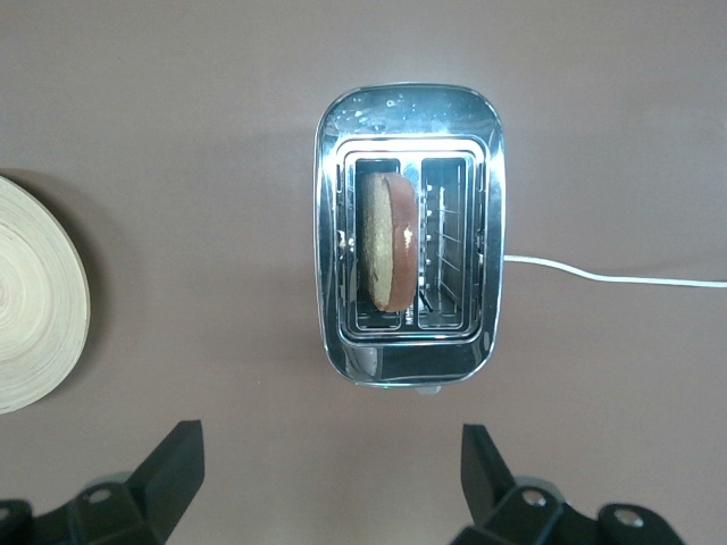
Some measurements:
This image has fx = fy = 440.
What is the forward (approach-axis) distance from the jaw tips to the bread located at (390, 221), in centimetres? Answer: 15
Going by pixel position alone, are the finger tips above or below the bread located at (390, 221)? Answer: below
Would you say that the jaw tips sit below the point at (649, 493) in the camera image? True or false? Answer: false
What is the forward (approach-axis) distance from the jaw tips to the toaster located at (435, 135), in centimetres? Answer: 19
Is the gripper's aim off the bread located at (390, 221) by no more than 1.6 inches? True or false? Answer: false
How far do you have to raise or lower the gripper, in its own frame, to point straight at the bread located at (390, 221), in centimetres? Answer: 8 up
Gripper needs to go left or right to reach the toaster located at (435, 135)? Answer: right
